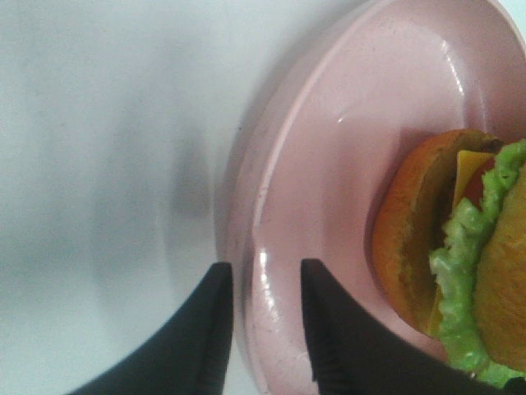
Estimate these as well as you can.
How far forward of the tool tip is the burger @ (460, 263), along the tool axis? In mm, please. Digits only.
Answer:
40
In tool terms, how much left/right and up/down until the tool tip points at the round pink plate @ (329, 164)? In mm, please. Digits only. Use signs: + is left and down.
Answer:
(-29, -18)
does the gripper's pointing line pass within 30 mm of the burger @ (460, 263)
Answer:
Nope.
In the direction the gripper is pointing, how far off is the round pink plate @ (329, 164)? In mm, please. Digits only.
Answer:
62
